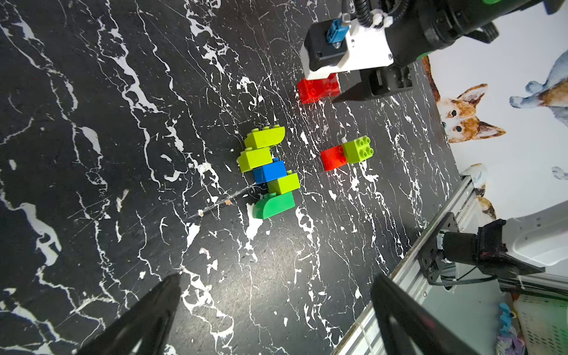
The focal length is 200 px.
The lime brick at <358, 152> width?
3.7cm

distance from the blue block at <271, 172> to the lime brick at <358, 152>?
13.4cm

